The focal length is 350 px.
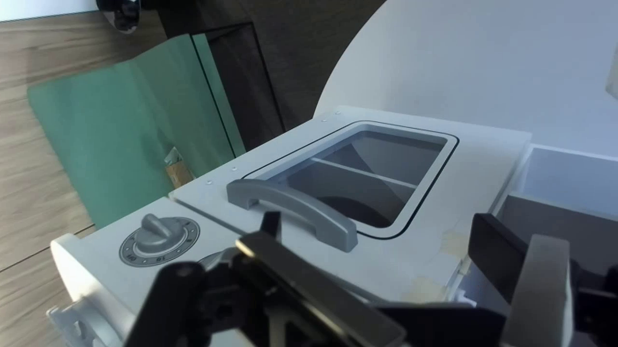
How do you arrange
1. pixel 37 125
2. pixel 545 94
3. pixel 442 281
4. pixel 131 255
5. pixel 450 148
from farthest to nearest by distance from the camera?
pixel 37 125 → pixel 545 94 → pixel 450 148 → pixel 131 255 → pixel 442 281

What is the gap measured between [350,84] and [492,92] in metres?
0.216

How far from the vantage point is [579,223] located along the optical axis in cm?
28.5

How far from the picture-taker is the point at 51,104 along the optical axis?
1.550 m

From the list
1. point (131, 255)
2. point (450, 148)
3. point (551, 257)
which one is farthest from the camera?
point (450, 148)

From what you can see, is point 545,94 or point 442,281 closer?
point 442,281

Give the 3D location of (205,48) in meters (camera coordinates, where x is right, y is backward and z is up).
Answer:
(-0.439, -1.489, 0.533)

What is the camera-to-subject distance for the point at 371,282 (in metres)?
0.215

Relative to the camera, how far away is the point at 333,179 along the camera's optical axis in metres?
0.382

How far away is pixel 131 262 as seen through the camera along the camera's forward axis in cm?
25.0

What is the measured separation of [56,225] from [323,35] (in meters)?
1.514

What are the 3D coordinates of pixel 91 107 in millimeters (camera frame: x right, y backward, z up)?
(-1018, -1648, 318)

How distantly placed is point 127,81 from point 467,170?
1807mm

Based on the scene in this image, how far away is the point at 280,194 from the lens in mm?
266

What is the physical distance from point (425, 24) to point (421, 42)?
2.3cm

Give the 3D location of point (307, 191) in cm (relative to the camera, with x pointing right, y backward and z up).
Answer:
(-0.3, -39.1, -1.8)

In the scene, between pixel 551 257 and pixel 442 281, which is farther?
pixel 442 281

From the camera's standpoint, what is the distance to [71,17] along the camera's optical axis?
5.257 feet

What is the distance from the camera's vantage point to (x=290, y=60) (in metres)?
1.606

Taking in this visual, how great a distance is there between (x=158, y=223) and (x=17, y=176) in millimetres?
1721

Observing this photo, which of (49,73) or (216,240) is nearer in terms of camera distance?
(216,240)

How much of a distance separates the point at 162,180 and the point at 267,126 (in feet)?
2.071

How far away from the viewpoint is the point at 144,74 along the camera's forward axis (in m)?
1.668
